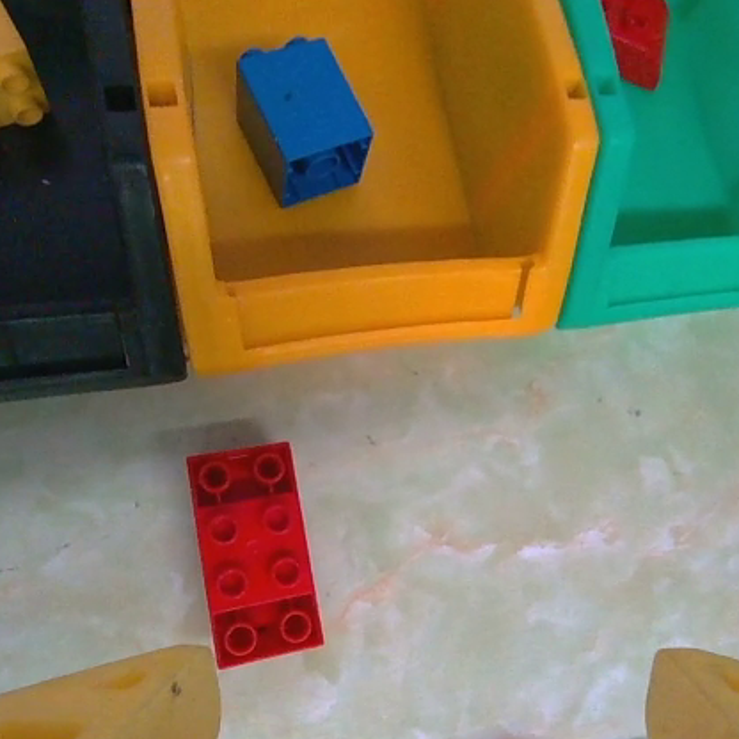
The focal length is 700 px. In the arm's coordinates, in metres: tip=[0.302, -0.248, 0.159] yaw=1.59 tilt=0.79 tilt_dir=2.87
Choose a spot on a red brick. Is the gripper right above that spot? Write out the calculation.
Red brick: pixel (254, 553)
Going straight down, the gripper lands at: (320, 611)
Error right in the image ~ -0.021 m
Error up in the image ~ 0.016 m
Image right, in the arm's axes = (cos(yaw), sin(yaw)) = (cos(1.59), sin(1.59)) = (-0.019, 1.000)
Image up, in the arm's axes = (-sin(yaw), cos(yaw)) = (-1.000, -0.019)
Move = error right * image right + error up * image up = -0.021 * (-0.019, 1.000) + 0.016 * (-1.000, -0.019) = (-0.016, -0.021) m
Target = tip + move = (0.302, -0.248) + (-0.016, -0.021) = (0.286, -0.269) m
Length of the move = sqrt((-0.016)**2 + (-0.021)**2) = 0.026 m
Lined up (within 0.02 m)? 0.026 >= 0.02, so no
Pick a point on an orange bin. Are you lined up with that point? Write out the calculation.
Orange bin: pixel (391, 308)
Going straight down, the gripper lands at: (320, 611)
Error right in the image ~ 0.016 m
Error up in the image ~ 0.091 m
Image right, in the arm's axes = (cos(yaw), sin(yaw)) = (cos(1.59), sin(1.59)) = (-0.019, 1.000)
Image up, in the arm's axes = (-sin(yaw), cos(yaw)) = (-1.000, -0.019)
Move = error right * image right + error up * image up = 0.016 * (-0.019, 1.000) + 0.091 * (-1.000, -0.019) = (-0.091, 0.014) m
Target = tip + move = (0.302, -0.248) + (-0.091, 0.014) = (0.211, -0.234) m
Length of the move = sqrt((-0.091)**2 + 0.014**2) = 0.092 m
Lined up (within 0.02 m)? 0.092 >= 0.02, so no
